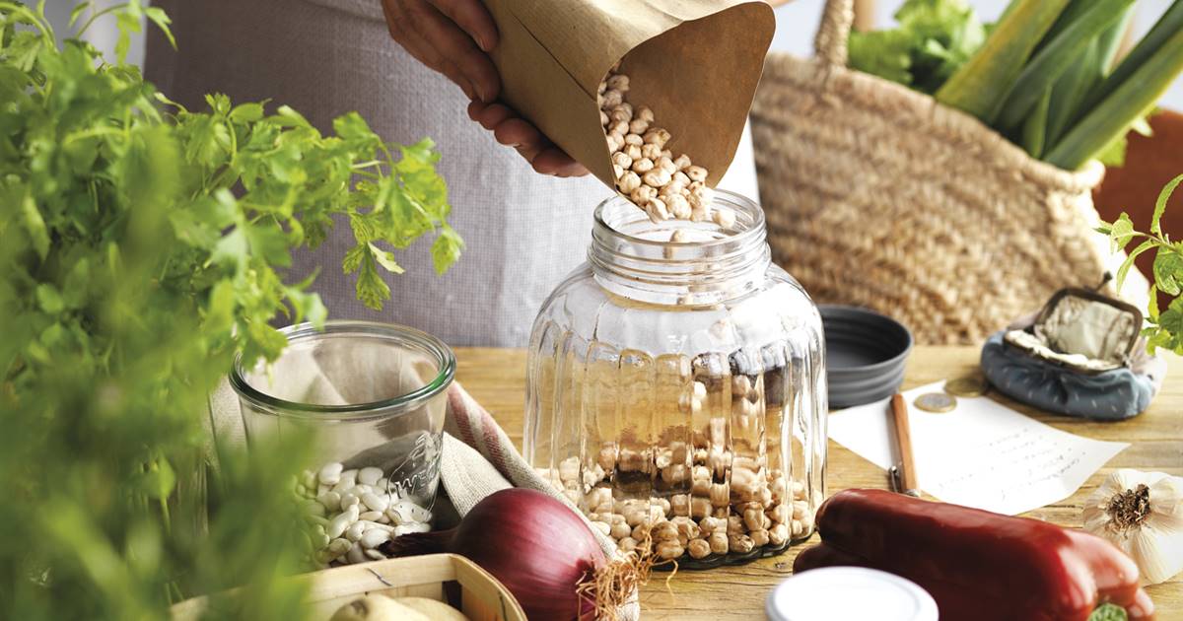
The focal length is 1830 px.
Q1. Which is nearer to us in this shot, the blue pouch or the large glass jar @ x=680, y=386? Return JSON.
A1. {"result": "large glass jar"}

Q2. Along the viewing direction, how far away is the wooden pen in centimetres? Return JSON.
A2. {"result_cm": 102.9}

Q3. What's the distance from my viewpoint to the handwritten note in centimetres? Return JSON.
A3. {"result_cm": 104.8}

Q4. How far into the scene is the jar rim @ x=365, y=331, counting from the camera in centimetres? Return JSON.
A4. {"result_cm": 94.7}

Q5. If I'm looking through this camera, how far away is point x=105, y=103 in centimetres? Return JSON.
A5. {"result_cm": 71.2}

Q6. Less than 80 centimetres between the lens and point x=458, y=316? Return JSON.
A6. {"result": false}

